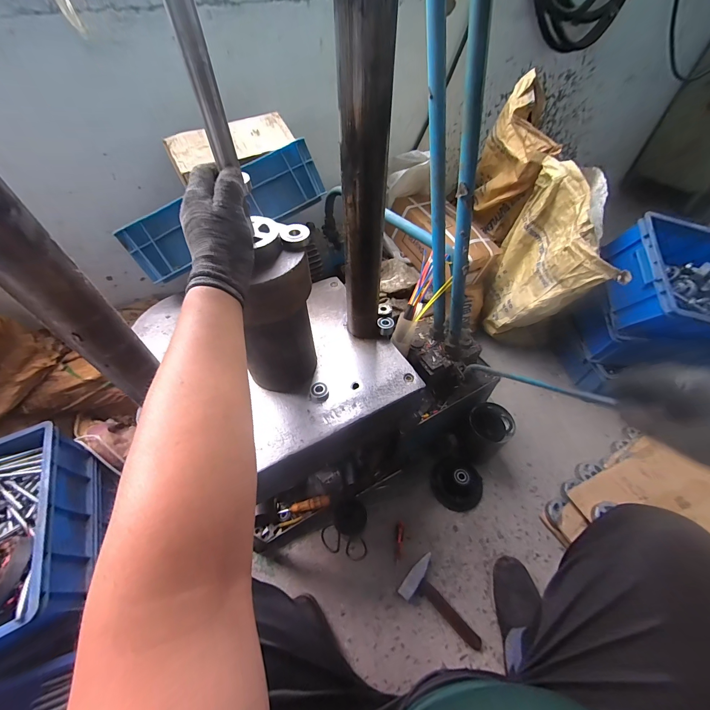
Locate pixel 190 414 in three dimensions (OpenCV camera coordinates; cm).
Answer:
(-11.8, 4.2, 21.8)

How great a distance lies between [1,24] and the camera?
53.9cm

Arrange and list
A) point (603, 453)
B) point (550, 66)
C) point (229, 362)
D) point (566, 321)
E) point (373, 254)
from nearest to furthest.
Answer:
point (229, 362)
point (373, 254)
point (603, 453)
point (566, 321)
point (550, 66)

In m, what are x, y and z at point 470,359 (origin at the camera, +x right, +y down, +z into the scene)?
(0.311, 0.011, 0.823)

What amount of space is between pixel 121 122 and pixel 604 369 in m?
1.51

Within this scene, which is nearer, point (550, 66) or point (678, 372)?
point (678, 372)

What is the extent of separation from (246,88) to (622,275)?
1041 mm

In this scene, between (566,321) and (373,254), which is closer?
(373,254)

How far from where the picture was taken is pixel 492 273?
1175 mm

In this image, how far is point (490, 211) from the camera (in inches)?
45.03

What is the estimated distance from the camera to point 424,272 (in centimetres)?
68.2

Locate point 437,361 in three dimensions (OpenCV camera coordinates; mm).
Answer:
(197, 15, 723)

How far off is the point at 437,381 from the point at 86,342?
0.70m

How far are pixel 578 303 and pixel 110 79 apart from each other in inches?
53.67

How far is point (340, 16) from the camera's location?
29.8 centimetres

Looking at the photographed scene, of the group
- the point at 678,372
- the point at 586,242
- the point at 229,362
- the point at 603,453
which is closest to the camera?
the point at 229,362

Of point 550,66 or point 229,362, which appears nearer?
point 229,362

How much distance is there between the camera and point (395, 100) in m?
1.01

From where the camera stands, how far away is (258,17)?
69.7 cm

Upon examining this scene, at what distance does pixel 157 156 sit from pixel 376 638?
127.1 centimetres

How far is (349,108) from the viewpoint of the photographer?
1.157 ft

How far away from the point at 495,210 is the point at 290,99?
776 mm

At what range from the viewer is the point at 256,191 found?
25.97 inches
